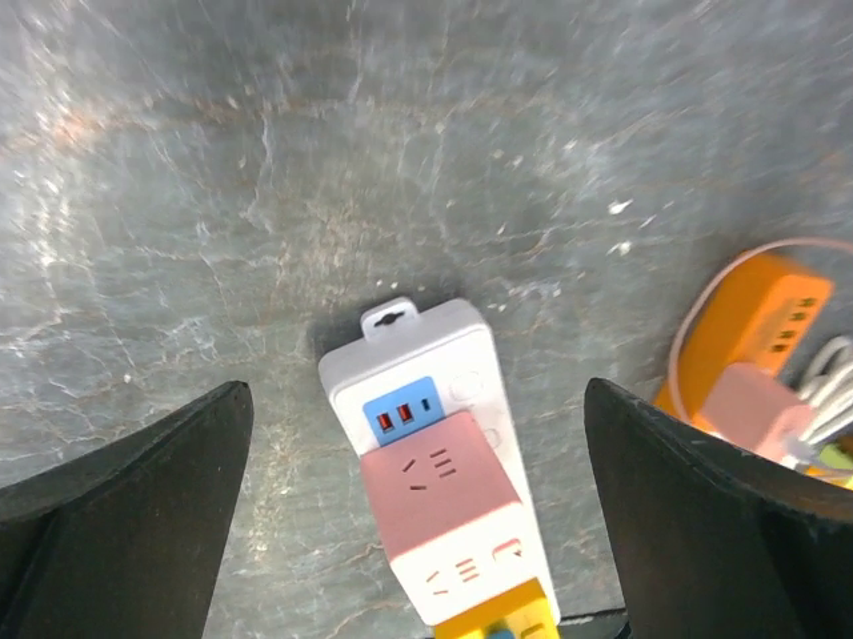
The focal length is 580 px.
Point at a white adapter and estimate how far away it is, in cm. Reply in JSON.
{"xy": [416, 373], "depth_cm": 25.6}
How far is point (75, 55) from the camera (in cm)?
18.1
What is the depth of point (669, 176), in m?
0.285
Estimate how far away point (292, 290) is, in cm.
24.9
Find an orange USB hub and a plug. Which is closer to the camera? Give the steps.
Orange USB hub: at (769, 298), depth: about 31.3 cm
Plug: at (463, 549), depth: about 23.5 cm
Comparison: 23.5 < 31.3
Closer to the camera: plug
